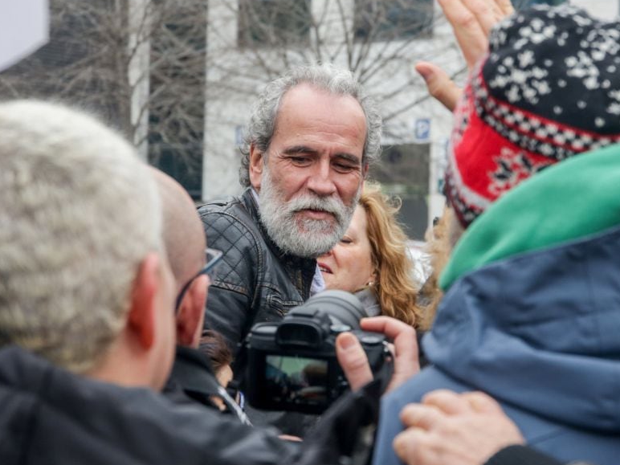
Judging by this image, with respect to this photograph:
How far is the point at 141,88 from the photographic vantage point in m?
21.7

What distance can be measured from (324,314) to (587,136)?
64cm

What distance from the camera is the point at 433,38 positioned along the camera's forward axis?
67.9 ft

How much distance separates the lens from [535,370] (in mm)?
1506

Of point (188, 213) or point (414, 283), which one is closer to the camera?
point (188, 213)

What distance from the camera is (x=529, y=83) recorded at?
1619 millimetres

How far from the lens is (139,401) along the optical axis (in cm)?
136

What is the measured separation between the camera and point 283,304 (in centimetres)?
334

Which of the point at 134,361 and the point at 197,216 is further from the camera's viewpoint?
the point at 197,216

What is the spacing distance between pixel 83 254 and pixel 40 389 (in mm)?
182

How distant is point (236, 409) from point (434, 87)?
78cm

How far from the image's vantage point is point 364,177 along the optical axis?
4.13 meters

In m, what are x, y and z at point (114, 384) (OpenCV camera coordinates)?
(-0.26, 0.20, 1.37)

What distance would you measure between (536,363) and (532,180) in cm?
28

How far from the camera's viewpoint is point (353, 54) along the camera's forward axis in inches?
833

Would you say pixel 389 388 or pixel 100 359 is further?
pixel 389 388

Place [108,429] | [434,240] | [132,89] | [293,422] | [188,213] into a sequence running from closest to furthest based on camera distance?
1. [108,429]
2. [188,213]
3. [293,422]
4. [434,240]
5. [132,89]

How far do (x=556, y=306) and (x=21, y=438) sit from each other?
0.78 meters

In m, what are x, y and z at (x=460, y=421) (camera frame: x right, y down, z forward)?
(0.22, 0.27, 1.49)

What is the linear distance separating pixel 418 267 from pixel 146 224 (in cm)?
411

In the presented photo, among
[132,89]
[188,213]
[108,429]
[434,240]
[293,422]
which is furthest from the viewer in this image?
[132,89]

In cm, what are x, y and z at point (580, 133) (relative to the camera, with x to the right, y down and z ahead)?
(43, -16, 162)

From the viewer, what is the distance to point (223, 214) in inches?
135
